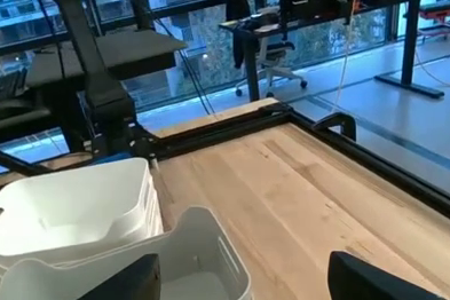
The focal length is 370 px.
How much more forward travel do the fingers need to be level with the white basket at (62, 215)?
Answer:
13.9 inches
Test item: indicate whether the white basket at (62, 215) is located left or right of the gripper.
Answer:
left
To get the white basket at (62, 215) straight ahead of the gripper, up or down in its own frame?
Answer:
down
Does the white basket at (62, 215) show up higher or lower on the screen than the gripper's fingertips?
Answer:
higher
